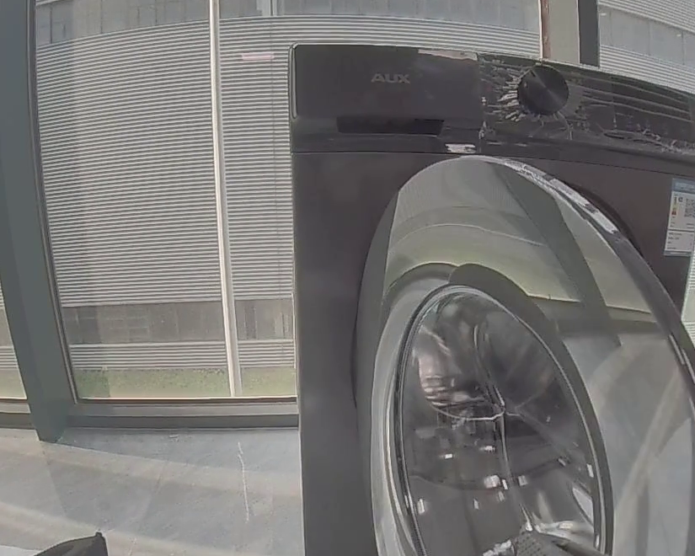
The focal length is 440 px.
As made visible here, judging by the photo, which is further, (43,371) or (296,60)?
(43,371)

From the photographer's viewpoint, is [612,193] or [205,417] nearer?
[612,193]

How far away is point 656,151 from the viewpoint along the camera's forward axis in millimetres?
515

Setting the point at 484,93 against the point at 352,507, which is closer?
the point at 484,93

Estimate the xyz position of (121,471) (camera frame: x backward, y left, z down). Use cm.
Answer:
(-95.6, 57.0, 48.8)

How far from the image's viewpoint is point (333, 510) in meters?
0.589

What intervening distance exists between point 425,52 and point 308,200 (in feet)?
0.702

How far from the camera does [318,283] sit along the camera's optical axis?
0.511 m

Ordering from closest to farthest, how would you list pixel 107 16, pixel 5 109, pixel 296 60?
pixel 296 60 < pixel 5 109 < pixel 107 16

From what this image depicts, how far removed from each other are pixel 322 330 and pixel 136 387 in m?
0.944

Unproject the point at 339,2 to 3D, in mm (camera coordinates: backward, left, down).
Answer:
(-1038, 8, -709)

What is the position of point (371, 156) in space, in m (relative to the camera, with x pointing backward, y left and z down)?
(-0.483, -0.028, -0.135)

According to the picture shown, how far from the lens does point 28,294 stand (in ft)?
3.231

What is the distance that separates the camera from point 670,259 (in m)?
0.562

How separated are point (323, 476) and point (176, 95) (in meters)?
0.979

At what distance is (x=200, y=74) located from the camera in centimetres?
104.2

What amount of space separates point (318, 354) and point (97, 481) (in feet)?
2.618

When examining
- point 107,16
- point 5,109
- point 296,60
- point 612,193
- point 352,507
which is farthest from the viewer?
point 107,16

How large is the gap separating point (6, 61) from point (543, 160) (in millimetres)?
1207

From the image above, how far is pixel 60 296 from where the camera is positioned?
1112mm

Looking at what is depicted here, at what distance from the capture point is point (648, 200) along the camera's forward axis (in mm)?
536

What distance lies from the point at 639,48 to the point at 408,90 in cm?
117.8

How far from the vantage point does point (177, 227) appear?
1.118 m
